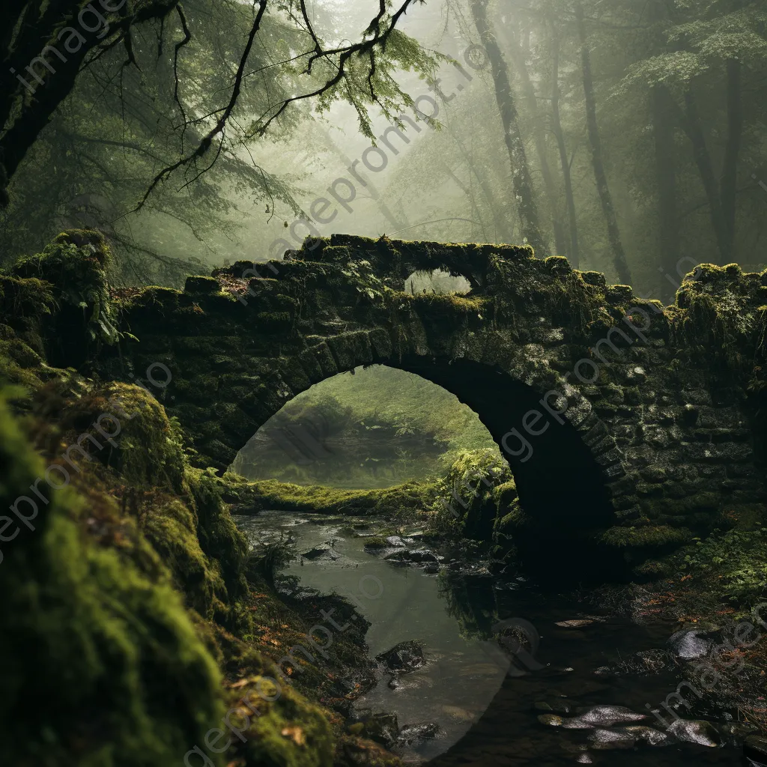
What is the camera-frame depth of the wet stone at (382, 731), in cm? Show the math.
Edge pixels: (363, 729), (399, 729)
True size across the line of sight ≈ 25.3 cm
Size in the image = 399 − 363 = 36 px
Focal length ≈ 580 px
Depth = focal length × true size / size in the image = 580 × 25.3 / 36 = 407.6 cm
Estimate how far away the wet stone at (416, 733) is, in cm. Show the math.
Edge pixels: (397, 736), (441, 732)
True size across the line of sight ≈ 32.5 cm
Size in the image = √((441 − 397)² + (736 − 732)²) = 44 px
Depth = focal length × true size / size in the image = 580 × 32.5 / 44 = 428.4 cm
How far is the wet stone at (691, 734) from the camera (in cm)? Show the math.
Edge pixels: (667, 729), (721, 741)
True size across the line of sight ≈ 37.9 cm
Size in the image = √((721 − 667)² + (741 − 729)²) = 55 px
Depth = focal length × true size / size in the image = 580 × 37.9 / 55 = 399.7 cm
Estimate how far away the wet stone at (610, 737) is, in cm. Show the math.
Edge pixels: (590, 739), (635, 739)
True size across the line of sight ≈ 31.0 cm
Size in the image = 635 − 590 = 45 px
Depth = focal length × true size / size in the image = 580 × 31.0 / 45 = 399.6 cm
